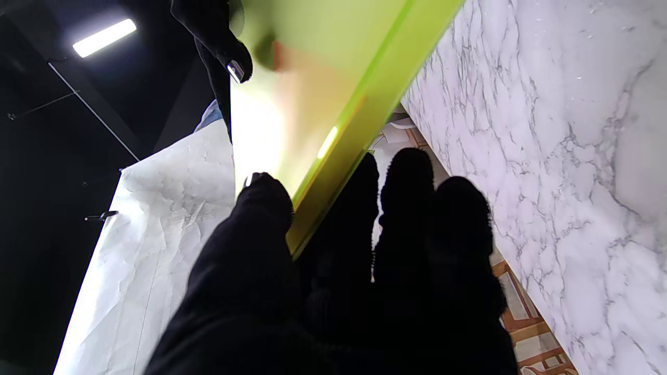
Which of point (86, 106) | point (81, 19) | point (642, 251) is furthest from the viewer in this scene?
point (81, 19)

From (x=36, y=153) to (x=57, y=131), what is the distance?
0.346 m

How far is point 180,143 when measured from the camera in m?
1.053

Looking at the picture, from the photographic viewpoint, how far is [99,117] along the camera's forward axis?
264.5cm

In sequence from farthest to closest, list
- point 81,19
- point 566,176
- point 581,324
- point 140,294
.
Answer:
point 81,19 > point 140,294 > point 581,324 > point 566,176

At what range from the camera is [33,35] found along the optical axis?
2421 millimetres

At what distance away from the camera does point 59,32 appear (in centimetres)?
271.1

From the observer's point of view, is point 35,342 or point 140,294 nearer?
point 140,294

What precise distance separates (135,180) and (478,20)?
114.2 cm

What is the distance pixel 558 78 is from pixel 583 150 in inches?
2.76

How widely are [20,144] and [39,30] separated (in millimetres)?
1064

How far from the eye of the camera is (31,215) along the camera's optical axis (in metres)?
2.274

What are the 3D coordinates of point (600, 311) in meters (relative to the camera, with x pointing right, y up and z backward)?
(0.284, -0.117, -0.292)

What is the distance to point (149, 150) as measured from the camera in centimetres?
321.3

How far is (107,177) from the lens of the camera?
3041 millimetres

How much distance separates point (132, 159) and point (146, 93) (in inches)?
38.70

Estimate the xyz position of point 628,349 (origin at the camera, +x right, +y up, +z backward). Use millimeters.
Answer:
(290, -144, -267)

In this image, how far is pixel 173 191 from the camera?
963mm

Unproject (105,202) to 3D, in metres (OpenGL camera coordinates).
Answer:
(-2.289, -0.037, -2.915)

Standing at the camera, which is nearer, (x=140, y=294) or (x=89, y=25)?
(x=140, y=294)

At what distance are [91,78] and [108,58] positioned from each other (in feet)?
1.634

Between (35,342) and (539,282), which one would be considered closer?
(539,282)

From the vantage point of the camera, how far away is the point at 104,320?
0.723 meters
